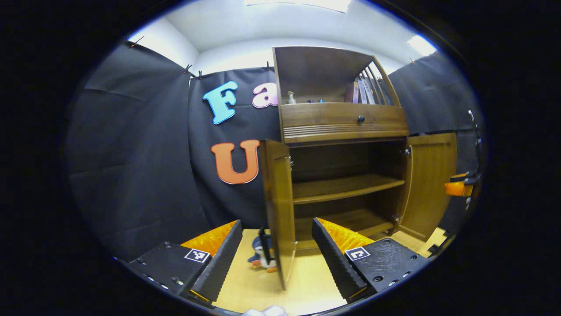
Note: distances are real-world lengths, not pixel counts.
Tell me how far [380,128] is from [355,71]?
51.6 centimetres

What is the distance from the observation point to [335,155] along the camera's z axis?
754mm

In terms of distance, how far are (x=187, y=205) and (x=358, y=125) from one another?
3.124ft

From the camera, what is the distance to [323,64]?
1.877 feet

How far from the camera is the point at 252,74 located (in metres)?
0.82

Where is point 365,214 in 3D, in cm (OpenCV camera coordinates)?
(53.1, 37.6, 67.2)

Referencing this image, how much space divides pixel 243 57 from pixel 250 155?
0.91 metres

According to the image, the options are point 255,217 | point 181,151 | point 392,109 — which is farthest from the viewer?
point 255,217

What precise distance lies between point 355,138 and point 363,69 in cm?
58.8

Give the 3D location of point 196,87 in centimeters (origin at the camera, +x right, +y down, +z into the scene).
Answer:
(-60.4, -60.6, 76.9)

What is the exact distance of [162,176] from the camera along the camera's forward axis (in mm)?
530

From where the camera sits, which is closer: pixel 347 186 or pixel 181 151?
pixel 347 186

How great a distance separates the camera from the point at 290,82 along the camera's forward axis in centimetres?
74.1

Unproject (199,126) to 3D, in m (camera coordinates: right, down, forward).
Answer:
(-0.521, -0.254, 0.795)

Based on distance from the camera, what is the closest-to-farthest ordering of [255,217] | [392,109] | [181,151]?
[392,109], [181,151], [255,217]

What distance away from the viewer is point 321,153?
29.75 inches

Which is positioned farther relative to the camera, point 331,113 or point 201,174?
point 201,174

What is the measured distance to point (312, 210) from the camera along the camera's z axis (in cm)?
79.3

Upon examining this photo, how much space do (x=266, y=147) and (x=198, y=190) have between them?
33.47 inches

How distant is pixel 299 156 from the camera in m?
0.76

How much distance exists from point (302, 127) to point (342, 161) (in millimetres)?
462

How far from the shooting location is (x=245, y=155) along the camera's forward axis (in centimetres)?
84.6

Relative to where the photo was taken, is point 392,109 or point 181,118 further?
point 181,118
